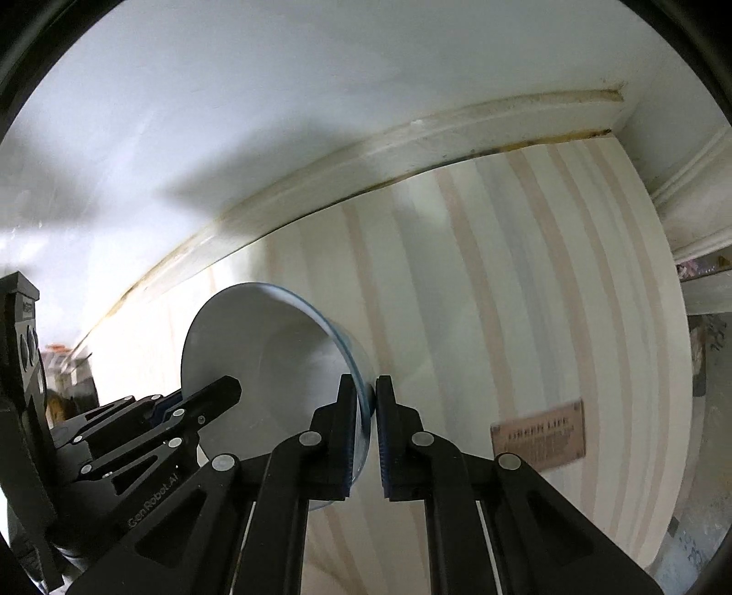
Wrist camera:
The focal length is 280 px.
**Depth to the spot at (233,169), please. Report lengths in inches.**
5.8

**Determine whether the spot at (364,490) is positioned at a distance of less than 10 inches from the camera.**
Yes.

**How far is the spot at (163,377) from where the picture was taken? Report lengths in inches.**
10.8

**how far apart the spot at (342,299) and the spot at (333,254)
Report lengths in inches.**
1.3

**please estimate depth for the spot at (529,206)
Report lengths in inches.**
6.1

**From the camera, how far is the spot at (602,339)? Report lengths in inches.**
5.4

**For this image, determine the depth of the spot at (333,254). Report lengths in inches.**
7.9

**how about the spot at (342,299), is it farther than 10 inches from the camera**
No.

